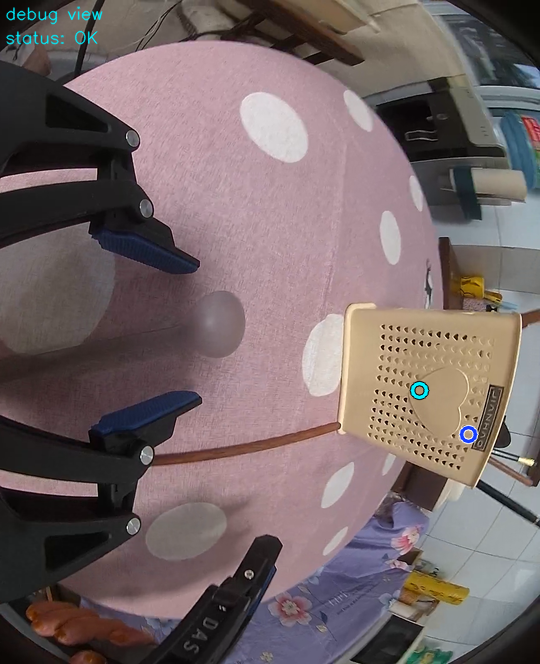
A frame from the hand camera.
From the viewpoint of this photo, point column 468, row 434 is thirteen centimetres away.
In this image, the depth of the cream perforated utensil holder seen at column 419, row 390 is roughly seventeen centimetres.
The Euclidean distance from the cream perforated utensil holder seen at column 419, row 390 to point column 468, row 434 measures six centimetres.
